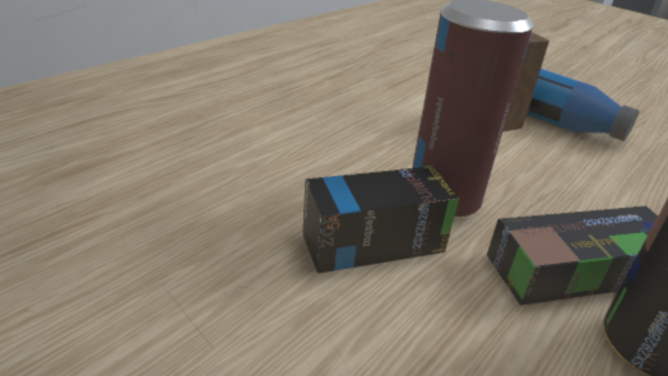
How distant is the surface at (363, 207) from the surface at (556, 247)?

110 mm

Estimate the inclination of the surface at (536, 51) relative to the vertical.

0 deg

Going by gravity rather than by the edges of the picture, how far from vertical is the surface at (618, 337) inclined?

0 deg

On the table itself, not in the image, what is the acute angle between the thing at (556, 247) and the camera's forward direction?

75 deg

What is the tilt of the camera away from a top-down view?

56 deg

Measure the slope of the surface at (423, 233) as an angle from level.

90 deg

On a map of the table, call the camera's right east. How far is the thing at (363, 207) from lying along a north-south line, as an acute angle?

71 deg

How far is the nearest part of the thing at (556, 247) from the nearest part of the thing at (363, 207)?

26 mm

